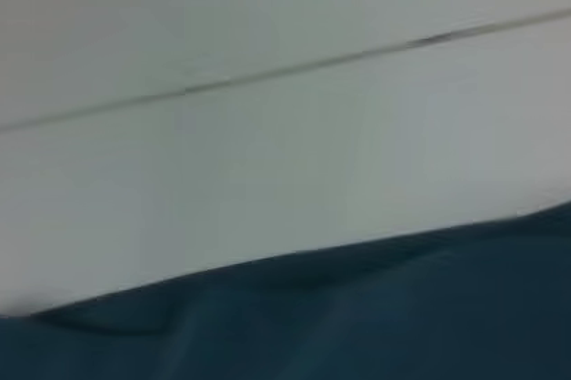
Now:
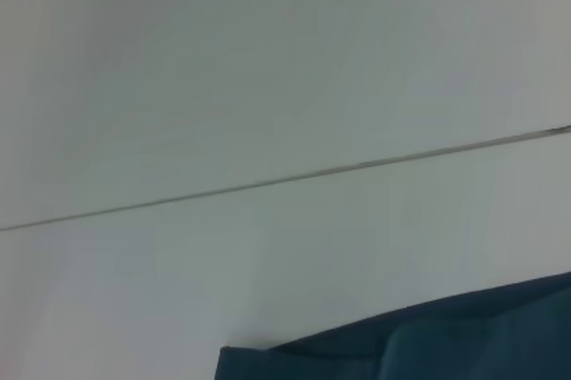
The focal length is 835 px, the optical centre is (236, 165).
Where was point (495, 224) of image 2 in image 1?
[334, 168]
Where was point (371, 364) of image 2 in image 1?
[158, 342]
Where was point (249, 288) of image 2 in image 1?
[3, 240]
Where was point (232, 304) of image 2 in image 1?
out of view
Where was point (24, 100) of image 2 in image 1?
out of view
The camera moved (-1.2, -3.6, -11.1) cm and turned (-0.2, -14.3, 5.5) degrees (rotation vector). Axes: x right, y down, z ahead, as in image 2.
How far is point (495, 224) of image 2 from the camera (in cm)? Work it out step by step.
In image 1: (334, 168)
Lens distortion: small
Without the rotation = (334, 168) rotated by (0.2, 14.3, -5.5) degrees = (556, 145)
Shift in y = 145 - 224 = -79 px
Pixels from centre = 145 - 165 = -20 px
Depth = (focal length * move down - pixels from centre * move ahead) / shift = (835 * (-3.6) - (-20) * (-11.1)) / (-79) = (-3006 - 222) / (-79) = -3228 / (-79) = 40.9 cm
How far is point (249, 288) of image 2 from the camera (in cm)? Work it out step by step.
In image 1: (3, 240)
Lens distortion: small
Without the rotation = (3, 240) rotated by (0.2, 14.3, -5.5) degrees = (225, 246)
Shift in y = 246 - 288 = -42 px
Pixels from centre = 246 - 165 = 81 px
Depth = (focal length * move down - pixels from centre * move ahead) / shift = (835 * (-3.6) - 81 * (-11.1)) / (-42) = (-3006 - (-899.1)) / (-42) = -2106.9 / (-42) = 50.2 cm
